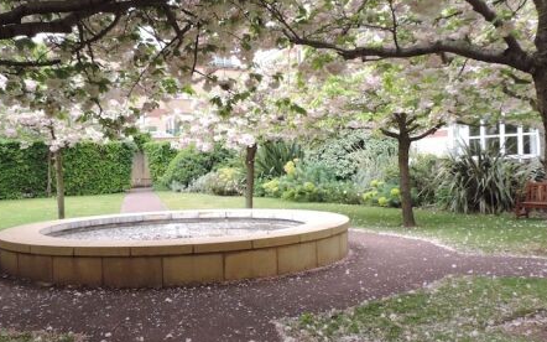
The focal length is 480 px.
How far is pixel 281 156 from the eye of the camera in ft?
67.3

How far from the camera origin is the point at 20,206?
54.7 ft

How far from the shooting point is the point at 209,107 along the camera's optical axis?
11.4m

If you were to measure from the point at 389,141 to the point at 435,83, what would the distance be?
11.6m

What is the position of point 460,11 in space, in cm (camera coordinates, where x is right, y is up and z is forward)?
(185, 158, 494)

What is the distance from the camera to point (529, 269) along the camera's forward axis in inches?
251

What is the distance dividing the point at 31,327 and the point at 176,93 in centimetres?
267

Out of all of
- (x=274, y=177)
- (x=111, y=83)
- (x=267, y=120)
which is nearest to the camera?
(x=111, y=83)

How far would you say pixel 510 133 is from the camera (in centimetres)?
1697

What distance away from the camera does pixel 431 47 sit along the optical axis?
4.07m

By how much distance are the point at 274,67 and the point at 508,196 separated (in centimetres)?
698

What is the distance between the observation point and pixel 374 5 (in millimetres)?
4114

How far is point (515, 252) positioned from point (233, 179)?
1321cm

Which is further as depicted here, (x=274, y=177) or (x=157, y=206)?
(x=274, y=177)

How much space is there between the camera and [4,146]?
64.7 feet

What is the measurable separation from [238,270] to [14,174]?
17730 millimetres

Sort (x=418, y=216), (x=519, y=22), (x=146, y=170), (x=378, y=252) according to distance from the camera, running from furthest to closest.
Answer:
(x=146, y=170) > (x=418, y=216) > (x=378, y=252) > (x=519, y=22)

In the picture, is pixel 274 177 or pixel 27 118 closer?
pixel 27 118

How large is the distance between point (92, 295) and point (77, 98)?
7.49ft

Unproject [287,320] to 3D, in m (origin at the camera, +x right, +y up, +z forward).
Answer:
(0.13, -1.38, 4.43)

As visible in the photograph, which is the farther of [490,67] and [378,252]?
[378,252]

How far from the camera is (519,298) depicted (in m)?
5.08

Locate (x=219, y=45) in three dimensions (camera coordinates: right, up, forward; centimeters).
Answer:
(-47, 108, 411)
